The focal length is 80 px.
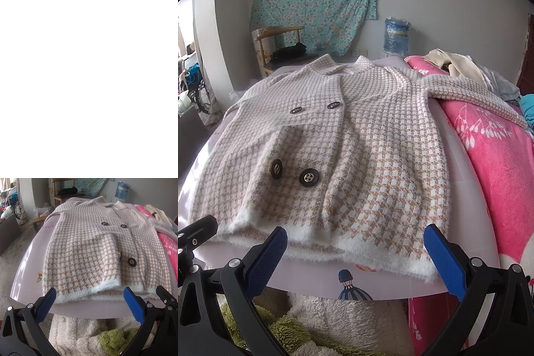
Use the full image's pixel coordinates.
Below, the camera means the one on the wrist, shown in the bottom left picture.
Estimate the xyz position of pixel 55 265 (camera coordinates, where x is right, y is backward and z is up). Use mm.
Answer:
(-64, -155, 3)

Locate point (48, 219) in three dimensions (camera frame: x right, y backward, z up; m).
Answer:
(-0.184, -0.303, 0.213)

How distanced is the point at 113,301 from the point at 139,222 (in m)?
0.39

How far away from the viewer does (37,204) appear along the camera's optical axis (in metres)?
0.98

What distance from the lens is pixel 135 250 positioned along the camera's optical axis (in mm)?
194

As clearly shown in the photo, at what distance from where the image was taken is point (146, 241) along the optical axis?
0.24 metres

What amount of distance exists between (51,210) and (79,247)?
158.0cm

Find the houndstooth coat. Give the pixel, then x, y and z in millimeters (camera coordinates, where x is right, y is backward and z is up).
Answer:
[89,254], at (2, -173, 25)

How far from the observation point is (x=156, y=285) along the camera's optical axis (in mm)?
155

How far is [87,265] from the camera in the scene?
16.3cm

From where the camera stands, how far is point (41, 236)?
254 mm

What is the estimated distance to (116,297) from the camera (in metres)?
0.17

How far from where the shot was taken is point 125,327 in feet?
0.49

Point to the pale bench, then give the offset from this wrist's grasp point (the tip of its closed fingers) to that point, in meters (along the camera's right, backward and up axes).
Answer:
[25,273], offset (-0.180, -0.055, 0.012)

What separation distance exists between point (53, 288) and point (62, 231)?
0.550ft

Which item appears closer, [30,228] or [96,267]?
[96,267]

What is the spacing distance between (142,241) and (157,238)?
10.3cm

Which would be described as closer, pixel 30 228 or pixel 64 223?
pixel 64 223

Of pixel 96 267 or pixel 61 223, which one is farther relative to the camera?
pixel 61 223
